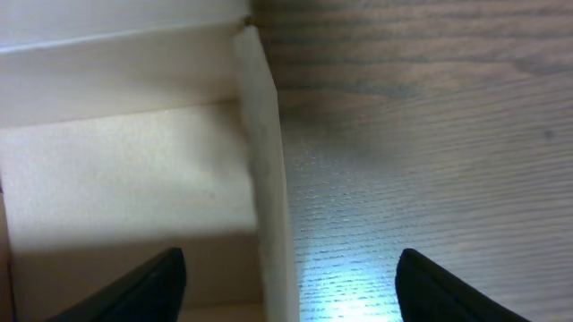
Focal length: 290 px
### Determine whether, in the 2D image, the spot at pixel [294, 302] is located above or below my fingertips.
below

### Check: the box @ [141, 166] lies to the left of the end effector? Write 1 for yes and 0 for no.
1

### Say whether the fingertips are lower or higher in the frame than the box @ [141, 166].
lower

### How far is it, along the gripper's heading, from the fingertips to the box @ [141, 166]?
roughly 96 millimeters

